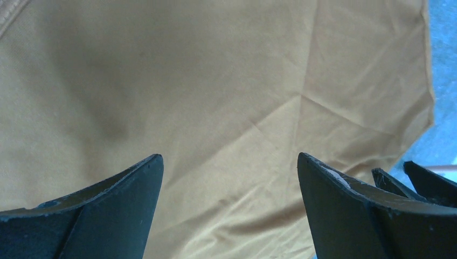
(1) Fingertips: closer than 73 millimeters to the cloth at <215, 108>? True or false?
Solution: True.
